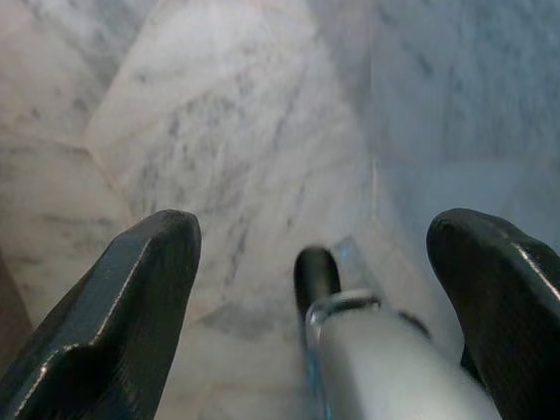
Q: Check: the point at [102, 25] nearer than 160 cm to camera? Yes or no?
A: yes
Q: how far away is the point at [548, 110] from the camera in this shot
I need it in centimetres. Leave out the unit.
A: 63.7
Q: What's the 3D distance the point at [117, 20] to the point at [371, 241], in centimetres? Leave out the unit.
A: 53.5
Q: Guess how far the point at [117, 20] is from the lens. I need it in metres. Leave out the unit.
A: 0.643
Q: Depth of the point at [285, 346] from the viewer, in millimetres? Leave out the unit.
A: 637
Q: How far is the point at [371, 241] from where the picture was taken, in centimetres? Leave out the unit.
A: 63.7
